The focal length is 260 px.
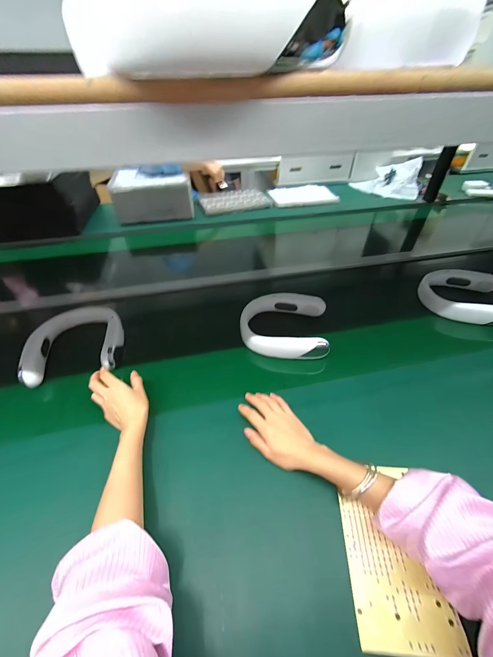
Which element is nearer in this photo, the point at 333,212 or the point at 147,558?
the point at 147,558

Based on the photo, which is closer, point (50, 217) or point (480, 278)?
point (480, 278)

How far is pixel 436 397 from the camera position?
1.920 ft

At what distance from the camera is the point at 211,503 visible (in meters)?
0.39

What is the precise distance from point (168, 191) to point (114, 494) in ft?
3.57

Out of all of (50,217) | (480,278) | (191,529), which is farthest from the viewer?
(50,217)

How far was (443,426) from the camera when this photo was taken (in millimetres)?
570

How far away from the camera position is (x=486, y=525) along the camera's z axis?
29.5 centimetres

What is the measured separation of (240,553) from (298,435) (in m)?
0.17

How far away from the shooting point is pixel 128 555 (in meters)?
0.27

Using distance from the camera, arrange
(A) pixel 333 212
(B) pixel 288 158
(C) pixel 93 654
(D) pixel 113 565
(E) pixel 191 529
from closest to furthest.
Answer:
(C) pixel 93 654
(D) pixel 113 565
(E) pixel 191 529
(B) pixel 288 158
(A) pixel 333 212

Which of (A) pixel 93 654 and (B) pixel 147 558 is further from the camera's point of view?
(B) pixel 147 558

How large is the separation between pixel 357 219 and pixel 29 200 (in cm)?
165.4

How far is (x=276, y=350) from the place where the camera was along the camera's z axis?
22.83 inches

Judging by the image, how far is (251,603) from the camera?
0.31m

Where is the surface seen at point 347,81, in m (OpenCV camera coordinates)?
(0.085, -0.206, 0.220)

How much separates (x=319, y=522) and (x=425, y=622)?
14.0 cm

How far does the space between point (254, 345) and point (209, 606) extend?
0.40m

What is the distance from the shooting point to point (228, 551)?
0.35 meters

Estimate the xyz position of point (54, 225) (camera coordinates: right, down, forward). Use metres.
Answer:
(-0.793, -0.427, 1.091)

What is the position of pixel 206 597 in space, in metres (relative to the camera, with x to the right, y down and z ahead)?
(-0.048, 0.323, 0.317)

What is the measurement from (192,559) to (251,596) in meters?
0.08

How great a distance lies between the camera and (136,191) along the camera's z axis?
1061 mm
